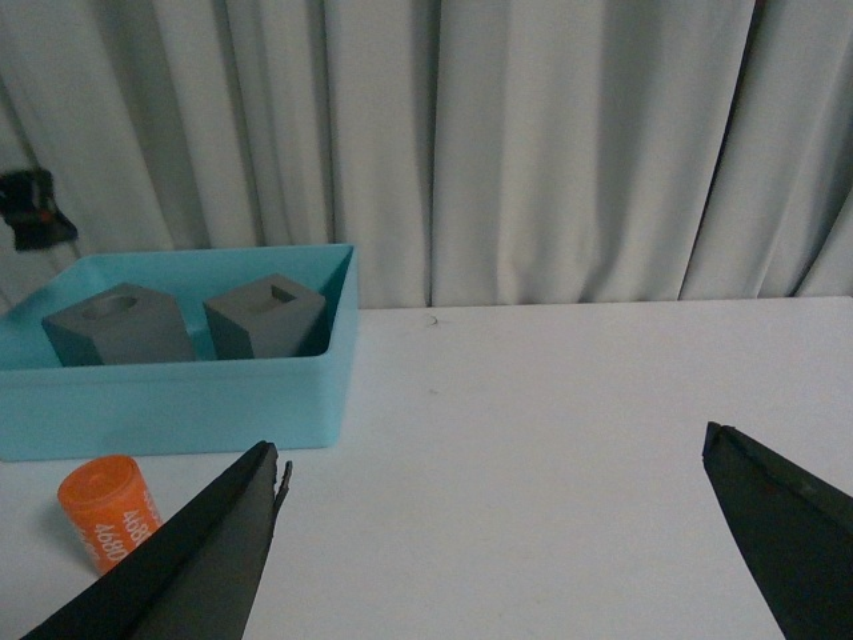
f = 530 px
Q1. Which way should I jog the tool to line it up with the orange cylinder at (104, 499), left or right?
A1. Left

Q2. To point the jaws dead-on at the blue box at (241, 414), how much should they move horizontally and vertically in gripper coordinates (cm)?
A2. Left 16.4 cm / down 21.5 cm

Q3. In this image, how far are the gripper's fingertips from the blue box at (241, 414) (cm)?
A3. 38.2 cm

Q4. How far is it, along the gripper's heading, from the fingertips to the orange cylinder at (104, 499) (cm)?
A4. 15.3 cm

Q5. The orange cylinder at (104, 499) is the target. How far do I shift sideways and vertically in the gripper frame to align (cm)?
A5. Left 20.9 cm / down 18.7 cm

